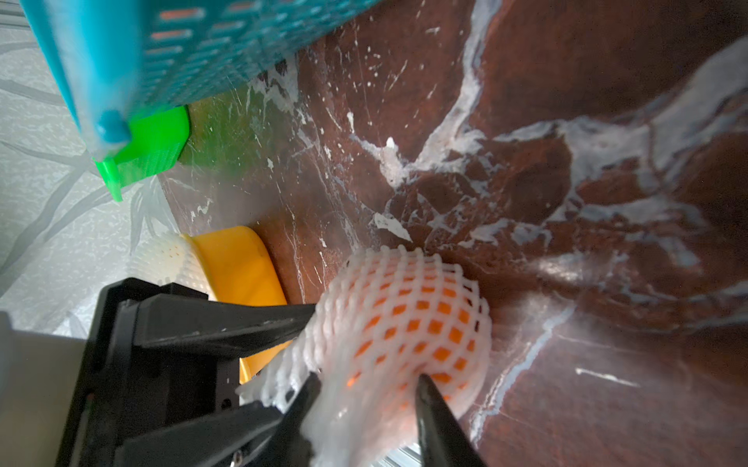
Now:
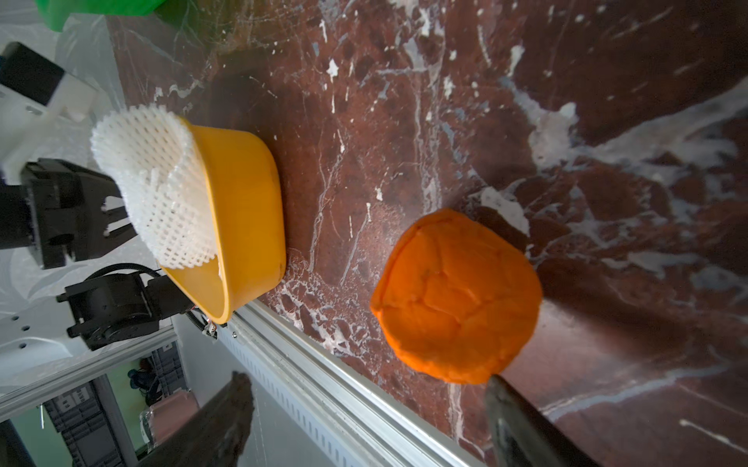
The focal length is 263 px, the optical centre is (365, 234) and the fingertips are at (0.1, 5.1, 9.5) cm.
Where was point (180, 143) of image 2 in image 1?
[182, 253]
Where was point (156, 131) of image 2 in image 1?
[169, 250]
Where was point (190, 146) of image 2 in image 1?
[189, 253]
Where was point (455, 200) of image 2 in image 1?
[362, 230]
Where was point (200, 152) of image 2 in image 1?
[196, 254]
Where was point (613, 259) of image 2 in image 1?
[464, 241]
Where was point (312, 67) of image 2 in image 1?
[260, 166]
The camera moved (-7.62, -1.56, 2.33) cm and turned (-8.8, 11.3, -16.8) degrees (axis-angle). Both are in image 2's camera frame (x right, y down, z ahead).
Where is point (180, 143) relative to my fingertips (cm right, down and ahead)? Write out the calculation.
In image 1: (182, 253)
Lens distortion: small
With the camera's turn undone = (182, 253) rotated by (8.8, -11.3, 16.8) degrees = (97, 139)
Disparity in x = 97 − 180 = -83 px
Pixels from centre = 97 − 365 = -268 px
Depth = (focal length × move right − pixels from centre × move ahead) / disparity = (263 × (-7.62) − (-268) × 2.33) / (-83) = (-2004.06 − (-624.44)) / (-83) = -1379.62 / (-83) = 16.6 cm
Right of the camera ≈ -11.7 cm
Down from the camera ≈ -5.4 cm
Offset = (right, down, depth) − fingertips = (-11.7, -5.4, 16.6) − (0.1, 5.1, 9.5) = (-11.8, -10.5, 7.1) cm
If I closed now, would that point be between the fingertips? no
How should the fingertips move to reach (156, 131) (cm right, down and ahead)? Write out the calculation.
In image 1: (169, 250)
Lens distortion: small
With the camera's turn undone = (169, 250) rotated by (8.8, -11.3, 16.8) degrees = (79, 130)
Disparity in x = 79 − 156 = -77 px
Pixels from centre = 79 − 365 = -286 px
Depth = (focal length × move right − pixels from centre × move ahead) / disparity = (263 × (-7.62) − (-286) × 2.33) / (-77) = (-2004.06 − (-666.38)) / (-77) = -1337.68 / (-77) = 17.4 cm
Right of the camera ≈ -13.9 cm
Down from the camera ≈ -6.4 cm
Offset = (right, down, depth) − fingertips = (-13.9, -6.4, 17.4) − (0.1, 5.1, 9.5) = (-14.0, -11.5, 7.9) cm
If I closed now, would that point be between the fingertips? no
